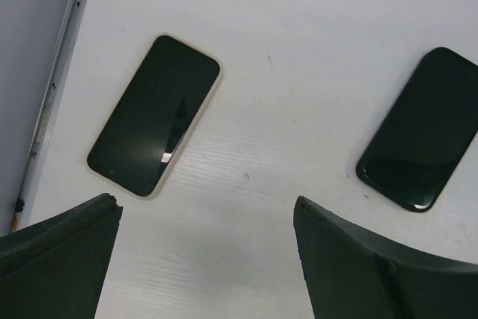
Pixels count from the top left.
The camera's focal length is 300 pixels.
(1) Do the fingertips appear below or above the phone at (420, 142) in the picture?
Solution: Below
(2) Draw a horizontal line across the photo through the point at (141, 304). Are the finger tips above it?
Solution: Yes
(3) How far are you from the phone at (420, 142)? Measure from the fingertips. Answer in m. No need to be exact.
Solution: About 0.24 m
